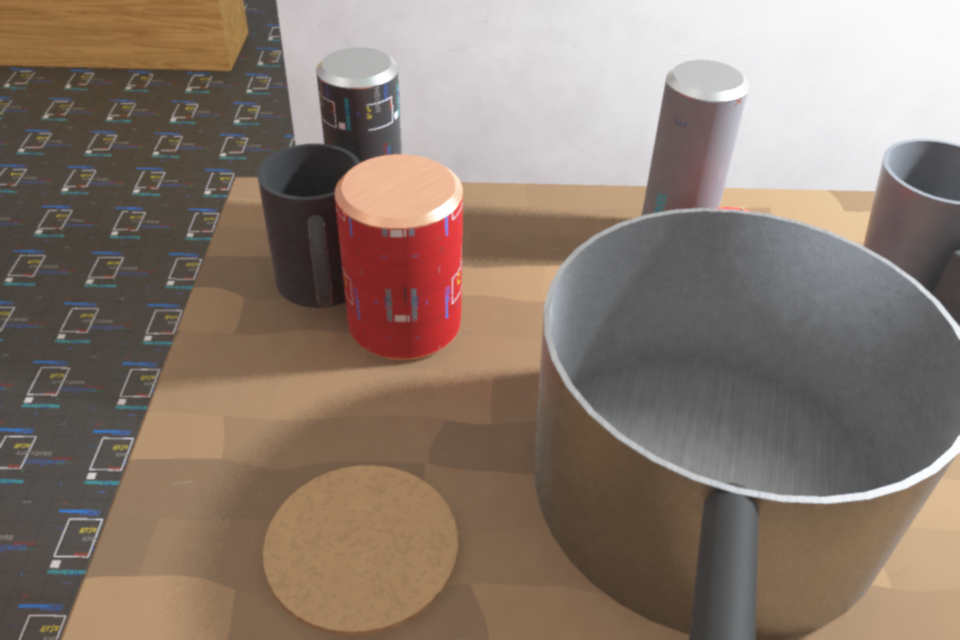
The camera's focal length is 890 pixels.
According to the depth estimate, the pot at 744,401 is 53.7 cm from the camera.
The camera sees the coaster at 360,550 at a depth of 45.3 cm.
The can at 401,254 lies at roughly 50.1 cm from the camera.
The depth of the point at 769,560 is 37.6 cm.
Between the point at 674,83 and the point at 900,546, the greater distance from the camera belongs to the point at 674,83.
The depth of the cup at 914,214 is 55.9 cm.
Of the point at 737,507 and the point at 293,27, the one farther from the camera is the point at 293,27.
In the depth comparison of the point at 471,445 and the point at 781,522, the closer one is the point at 781,522.
